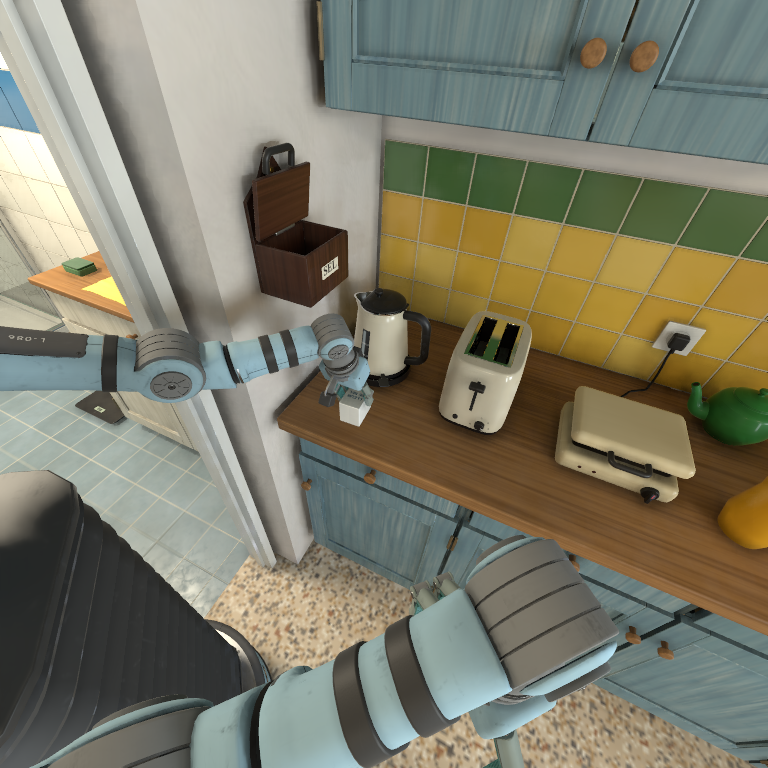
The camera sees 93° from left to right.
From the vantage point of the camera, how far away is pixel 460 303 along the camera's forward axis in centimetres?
116.6

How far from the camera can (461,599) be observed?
0.661 ft

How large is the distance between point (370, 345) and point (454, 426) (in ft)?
0.963

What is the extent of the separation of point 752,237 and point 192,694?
56.76 inches

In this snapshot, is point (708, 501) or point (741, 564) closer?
point (741, 564)

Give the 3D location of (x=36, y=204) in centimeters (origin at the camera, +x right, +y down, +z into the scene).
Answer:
(-172.9, -89.3, 181.1)

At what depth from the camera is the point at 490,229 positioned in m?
0.991

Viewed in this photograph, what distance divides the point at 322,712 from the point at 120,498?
73.83 inches

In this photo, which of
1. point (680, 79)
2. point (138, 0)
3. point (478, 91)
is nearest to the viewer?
point (138, 0)

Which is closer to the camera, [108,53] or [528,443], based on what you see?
[108,53]

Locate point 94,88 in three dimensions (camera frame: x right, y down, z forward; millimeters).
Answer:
(-358, -366, 450)

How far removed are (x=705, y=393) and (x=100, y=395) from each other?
2693mm

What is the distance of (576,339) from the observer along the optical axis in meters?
1.078

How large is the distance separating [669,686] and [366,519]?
92.8cm

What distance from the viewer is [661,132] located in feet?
1.673

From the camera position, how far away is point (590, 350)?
3.545ft

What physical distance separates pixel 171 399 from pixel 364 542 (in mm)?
946

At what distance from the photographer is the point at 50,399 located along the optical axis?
80.03 inches

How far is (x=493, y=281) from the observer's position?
1078 millimetres

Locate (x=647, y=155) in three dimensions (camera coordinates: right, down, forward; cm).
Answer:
(56.2, -48.7, 77.6)

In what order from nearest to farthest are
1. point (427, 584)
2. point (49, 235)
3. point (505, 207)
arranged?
point (427, 584)
point (505, 207)
point (49, 235)

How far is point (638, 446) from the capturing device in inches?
29.10

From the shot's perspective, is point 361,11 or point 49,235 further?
point 49,235
